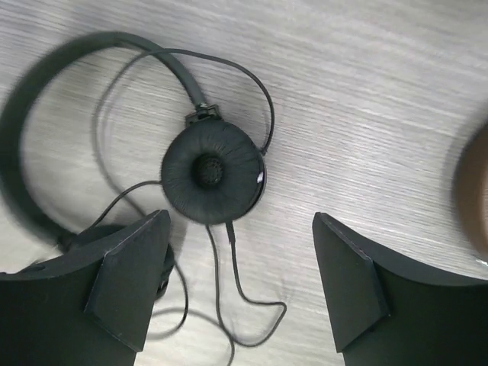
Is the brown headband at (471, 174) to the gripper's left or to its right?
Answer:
Right
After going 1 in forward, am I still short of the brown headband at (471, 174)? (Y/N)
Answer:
Y
